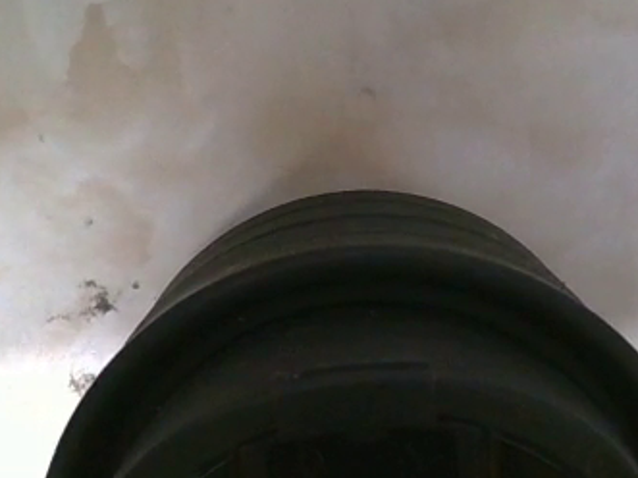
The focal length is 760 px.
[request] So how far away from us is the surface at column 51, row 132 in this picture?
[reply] Roughly 14 cm.
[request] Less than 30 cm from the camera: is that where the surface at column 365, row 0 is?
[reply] Yes.
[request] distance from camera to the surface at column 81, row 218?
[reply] Its depth is about 14 cm.
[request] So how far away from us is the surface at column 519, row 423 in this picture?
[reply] It's 8 cm away.
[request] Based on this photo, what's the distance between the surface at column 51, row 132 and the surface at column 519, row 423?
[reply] Somewhere around 10 cm.
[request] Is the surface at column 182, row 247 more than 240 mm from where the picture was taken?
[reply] No.
